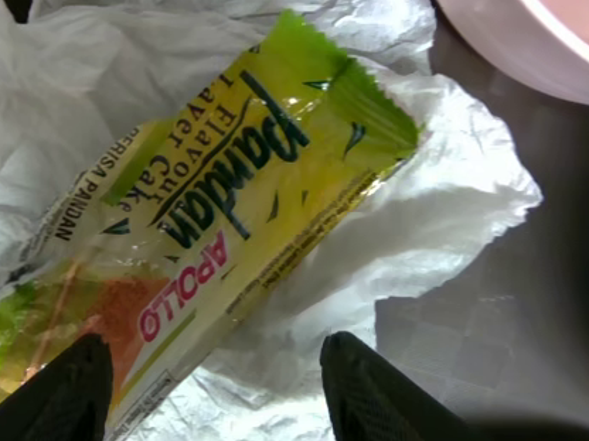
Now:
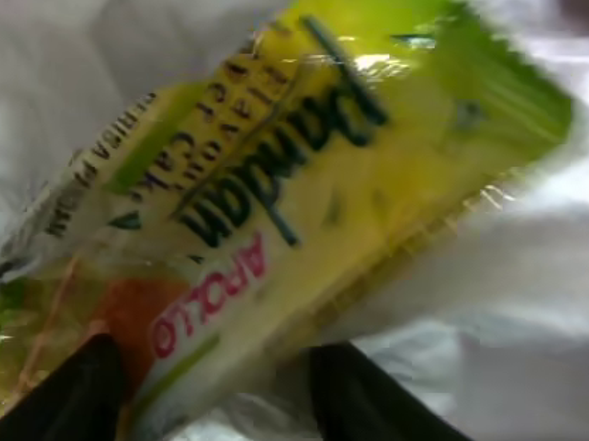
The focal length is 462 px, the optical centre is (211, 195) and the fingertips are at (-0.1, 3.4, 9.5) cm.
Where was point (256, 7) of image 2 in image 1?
[210, 66]
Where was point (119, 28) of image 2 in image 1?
[111, 91]
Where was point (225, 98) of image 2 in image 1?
[191, 130]
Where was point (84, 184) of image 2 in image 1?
[86, 197]
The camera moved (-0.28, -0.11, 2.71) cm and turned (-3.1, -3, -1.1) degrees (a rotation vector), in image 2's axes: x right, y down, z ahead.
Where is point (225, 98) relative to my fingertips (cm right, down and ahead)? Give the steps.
In image 1: (191, 130)
Lens distortion: small
Without the rotation = (191, 130) rotated by (3.1, 3, 1.1) degrees = (217, 104)
Disparity in x = 217 - 225 = -8 px, too small to triangulate
Depth ~ 7.7 cm
Right of the camera = (x - centre x) * depth / focal length = (225 - 211) * 7.7 / 462 = 0.2 cm
Down from the camera = (y - centre y) * depth / focal length = (98 - 195) * 7.7 / 462 = -1.6 cm
Offset = (right, down, depth) - fingertips = (0.2, -1.6, 7.7) - (-0.1, 3.4, 9.5) = (0.3, -5.0, -1.8) cm
Would the fingertips close on that exact spot? no
